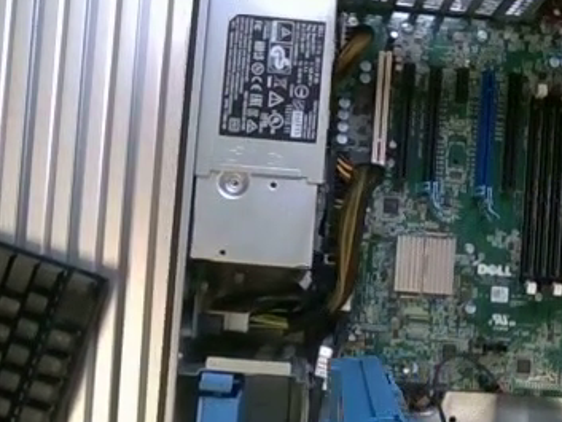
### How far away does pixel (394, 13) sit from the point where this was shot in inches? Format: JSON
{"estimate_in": 19.2}

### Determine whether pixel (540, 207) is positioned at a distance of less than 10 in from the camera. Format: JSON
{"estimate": false}

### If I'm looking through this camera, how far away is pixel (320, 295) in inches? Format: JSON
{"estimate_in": 15.9}

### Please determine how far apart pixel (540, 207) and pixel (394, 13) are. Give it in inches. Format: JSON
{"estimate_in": 7.4}

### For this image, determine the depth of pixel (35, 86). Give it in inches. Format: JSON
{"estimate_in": 20.1}

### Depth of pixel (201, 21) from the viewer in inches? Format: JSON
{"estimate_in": 13.2}

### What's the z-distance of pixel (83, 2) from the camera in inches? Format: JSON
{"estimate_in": 20.0}

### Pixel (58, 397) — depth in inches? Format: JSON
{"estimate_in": 18.2}

